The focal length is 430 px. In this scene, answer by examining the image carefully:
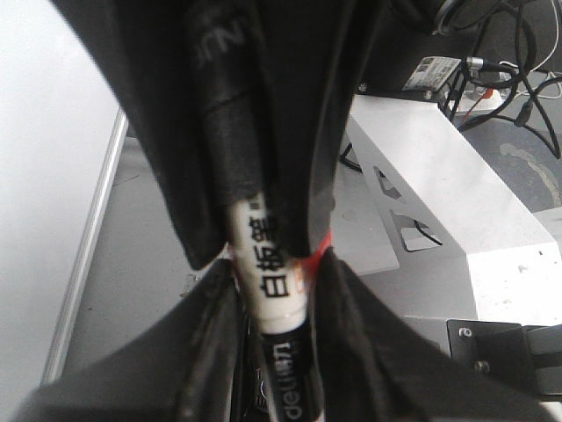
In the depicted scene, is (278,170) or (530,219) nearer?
(278,170)

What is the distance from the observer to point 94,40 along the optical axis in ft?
0.212

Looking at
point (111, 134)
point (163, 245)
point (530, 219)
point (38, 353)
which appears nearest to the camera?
point (38, 353)

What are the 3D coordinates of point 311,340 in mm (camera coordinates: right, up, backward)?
(8, -38, -111)

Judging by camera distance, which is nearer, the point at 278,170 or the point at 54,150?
the point at 278,170

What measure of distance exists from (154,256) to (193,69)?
1.119 m

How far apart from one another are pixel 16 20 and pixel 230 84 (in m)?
0.357

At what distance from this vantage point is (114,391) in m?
0.060

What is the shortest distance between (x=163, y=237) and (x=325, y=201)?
112.4 centimetres

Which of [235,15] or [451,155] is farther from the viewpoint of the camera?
[451,155]

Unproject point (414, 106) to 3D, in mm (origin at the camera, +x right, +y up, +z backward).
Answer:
(141, 90, -461)

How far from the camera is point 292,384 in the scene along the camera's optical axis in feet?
0.360

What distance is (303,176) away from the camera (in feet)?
0.266

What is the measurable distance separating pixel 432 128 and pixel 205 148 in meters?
0.421

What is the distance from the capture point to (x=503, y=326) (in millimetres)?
357

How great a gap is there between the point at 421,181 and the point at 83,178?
0.343 metres

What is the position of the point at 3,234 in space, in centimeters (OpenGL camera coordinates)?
(-21.4, -3.3, -33.4)

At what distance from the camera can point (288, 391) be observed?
0.362 ft

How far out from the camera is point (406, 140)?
459 millimetres

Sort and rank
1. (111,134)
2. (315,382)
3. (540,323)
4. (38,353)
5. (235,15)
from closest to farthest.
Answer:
(235,15), (315,382), (38,353), (111,134), (540,323)

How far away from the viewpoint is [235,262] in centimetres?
10.3

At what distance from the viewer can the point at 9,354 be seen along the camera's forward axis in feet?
1.095

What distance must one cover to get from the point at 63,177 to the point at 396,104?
1.092 feet
